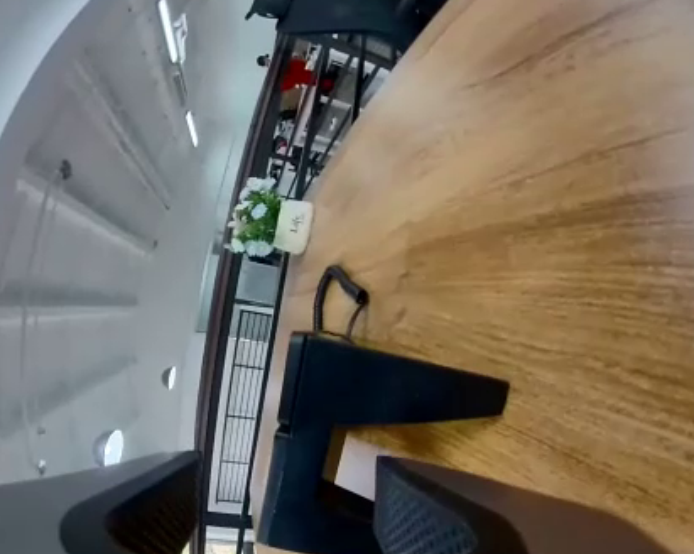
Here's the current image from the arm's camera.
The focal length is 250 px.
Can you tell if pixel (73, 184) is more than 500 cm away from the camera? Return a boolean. false
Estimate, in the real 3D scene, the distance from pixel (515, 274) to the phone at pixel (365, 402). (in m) 0.104 m
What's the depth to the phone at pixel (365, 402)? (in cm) 10.7 cm
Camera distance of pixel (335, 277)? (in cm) 36.2 cm
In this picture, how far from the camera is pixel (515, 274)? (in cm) 13.3 cm
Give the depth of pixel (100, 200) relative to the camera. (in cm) 269.5 cm
